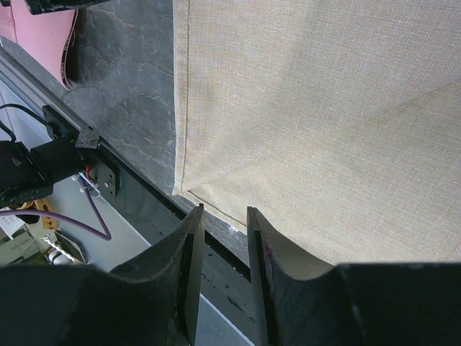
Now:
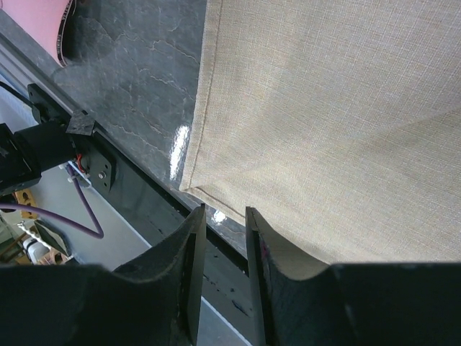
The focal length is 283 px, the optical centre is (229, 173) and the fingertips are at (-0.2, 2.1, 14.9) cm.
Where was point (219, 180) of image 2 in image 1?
[204, 184]
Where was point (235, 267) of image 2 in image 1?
[226, 263]
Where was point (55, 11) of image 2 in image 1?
[58, 44]
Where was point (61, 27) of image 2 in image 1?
[63, 56]
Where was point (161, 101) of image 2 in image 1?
[151, 114]
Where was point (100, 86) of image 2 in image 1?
[101, 104]
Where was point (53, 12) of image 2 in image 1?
[56, 44]
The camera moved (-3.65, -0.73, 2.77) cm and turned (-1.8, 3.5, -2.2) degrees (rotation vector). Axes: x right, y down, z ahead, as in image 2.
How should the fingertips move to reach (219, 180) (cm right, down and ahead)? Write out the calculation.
In image 1: (204, 184)
Lens distortion: small
Without the rotation = (204, 184) rotated by (1.8, -3.5, 2.2) degrees = (186, 174)
Parallax in x = 186 − 219 = -33 px
Pixels from centre = 186 − 229 = -43 px
Depth = (focal length × move right − pixels from centre × move ahead) / parallax = (283 × (-3.65) − (-43) × 2.77) / (-33) = (-1032.95 − (-119.11)) / (-33) = -913.84 / (-33) = 27.7 cm
Right of the camera = (x − centre x) × depth / focal length = (219 − 229) × 27.7 / 283 = -1.0 cm
Down from the camera = (y − centre y) × depth / focal length = (180 − 173) × 27.7 / 283 = 0.7 cm
From the fingertips = (right, down, depth) − fingertips = (-1.0, 0.7, 27.7) − (-0.2, 2.1, 14.9) = (-0.8, -1.4, 12.8) cm
Between the fingers? no
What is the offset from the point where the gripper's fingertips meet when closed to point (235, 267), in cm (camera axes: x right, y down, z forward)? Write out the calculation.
In image 1: (226, 263)
Lens distortion: small
Without the rotation = (226, 263) rotated by (1.8, -3.5, 2.2) degrees = (206, 253)
Parallax in x = 206 − 235 = -29 px
Pixels from centre = 206 − 229 = -23 px
Depth = (focal length × move right − pixels from centre × move ahead) / parallax = (283 × (-3.65) − (-23) × 2.77) / (-29) = (-1032.95 − (-63.71)) / (-29) = -969.24 / (-29) = 33.4 cm
Right of the camera = (x − centre x) × depth / focal length = (235 − 229) × 33.4 / 283 = 0.7 cm
Down from the camera = (y − centre y) × depth / focal length = (267 − 173) × 33.4 / 283 = 11.1 cm
From the fingertips = (right, down, depth) − fingertips = (0.7, 11.1, 33.4) − (-0.2, 2.1, 14.9) = (0.9, 9.0, 18.5) cm
Between the fingers? no
